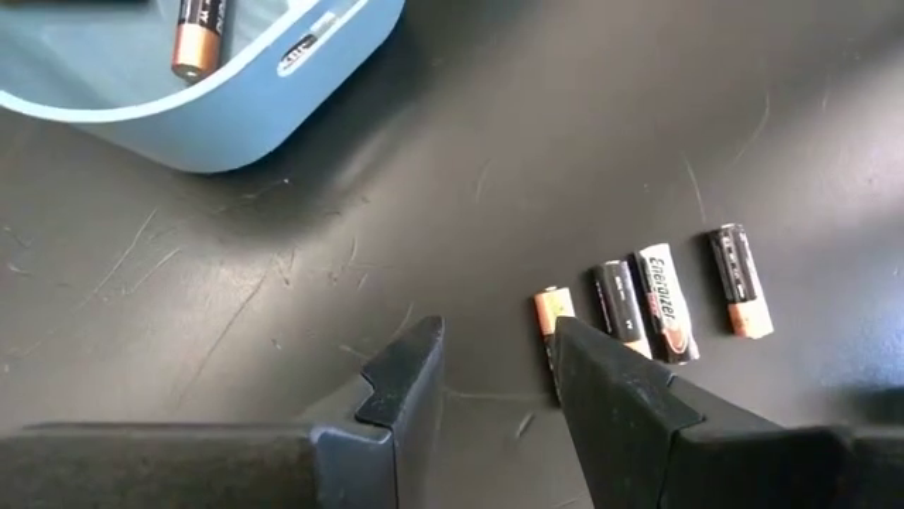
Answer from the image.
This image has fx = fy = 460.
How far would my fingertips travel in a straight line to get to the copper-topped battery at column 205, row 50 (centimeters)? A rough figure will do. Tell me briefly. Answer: roughly 15 centimeters
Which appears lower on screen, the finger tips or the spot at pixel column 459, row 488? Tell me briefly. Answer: In the image, the spot at pixel column 459, row 488 appears lower than the finger tips.
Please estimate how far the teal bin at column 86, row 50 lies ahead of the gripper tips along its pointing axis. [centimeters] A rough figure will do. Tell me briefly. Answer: Looks like 8 centimeters.
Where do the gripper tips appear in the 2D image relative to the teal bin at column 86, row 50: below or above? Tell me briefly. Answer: In the 2D image, the gripper tips are below the teal bin at column 86, row 50.
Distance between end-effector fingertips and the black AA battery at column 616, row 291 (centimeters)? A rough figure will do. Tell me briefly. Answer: Estimated at 10 centimeters.
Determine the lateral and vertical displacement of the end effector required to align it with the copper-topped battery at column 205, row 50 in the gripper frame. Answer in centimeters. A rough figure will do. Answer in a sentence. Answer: Move 10 centimeters to the left and 7 centimeters up.
